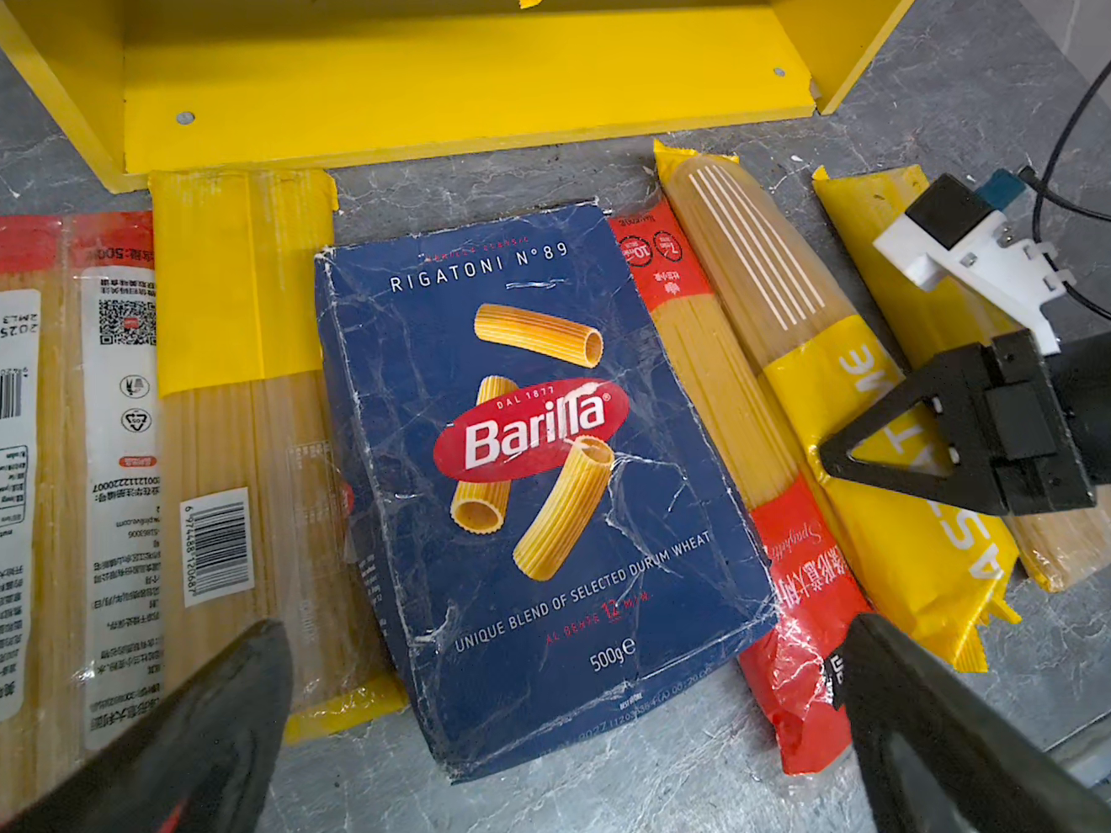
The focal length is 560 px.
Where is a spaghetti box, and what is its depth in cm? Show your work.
Location: (555, 545)
Endpoints: (432, 233), (623, 721)
Apparent span = √((623 - 432)² + (721 - 233)²) = 524 px
Real span ≈ 20.3 cm
Distance from the camera = focal length × real span / apparent span = 560 × 20.3 / 524 = 21.7 cm
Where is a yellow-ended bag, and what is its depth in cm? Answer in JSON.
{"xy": [932, 556], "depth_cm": 26.9}
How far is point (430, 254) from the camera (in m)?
0.263
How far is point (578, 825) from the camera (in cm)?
23.8
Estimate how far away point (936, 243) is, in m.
0.268
